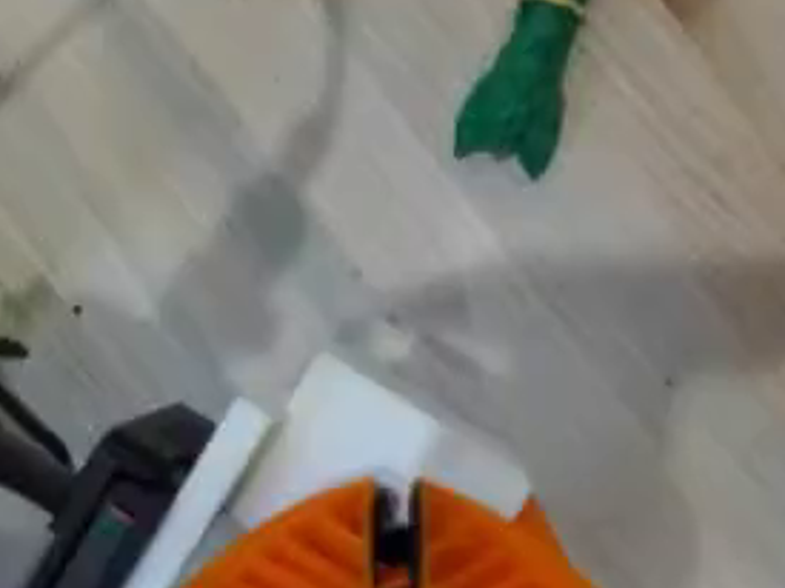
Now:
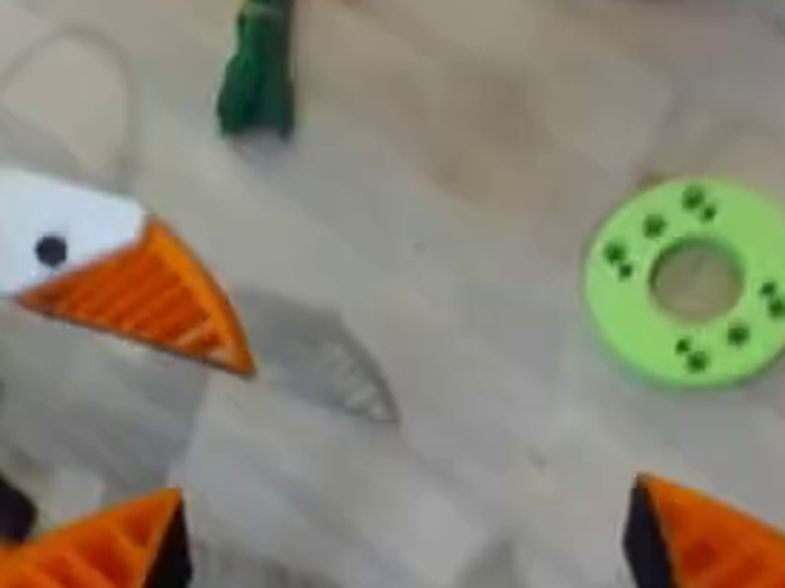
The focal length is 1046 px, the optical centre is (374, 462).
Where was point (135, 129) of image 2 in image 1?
[324, 91]
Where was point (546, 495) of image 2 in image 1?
out of view
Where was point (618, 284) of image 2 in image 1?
out of view
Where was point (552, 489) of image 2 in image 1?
out of view
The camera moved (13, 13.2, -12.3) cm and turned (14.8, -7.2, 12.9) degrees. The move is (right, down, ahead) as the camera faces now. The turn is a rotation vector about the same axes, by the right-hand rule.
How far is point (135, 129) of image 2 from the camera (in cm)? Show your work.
Match in image 1: (324, 91)
Lens distortion: small
With the camera's turn undone = (324, 91) rotated by (-14.8, 7.2, -12.9) degrees = (407, 379)
Disparity in x = 407 - 135 = 272 px
Pixels from centre = 407 - 374 = 33 px
Depth = (focal length * move right - pixels from centre * move ahead) / disparity = (1046 * 13 - 33 * (-12.3)) / 272 = (13598 - (-405.9)) / 272 = 14003.9 / 272 = 51.5 cm
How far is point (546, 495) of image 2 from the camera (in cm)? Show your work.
Match in image 1: out of view, so can't triangulate
Estimated depth: about 45.7 cm
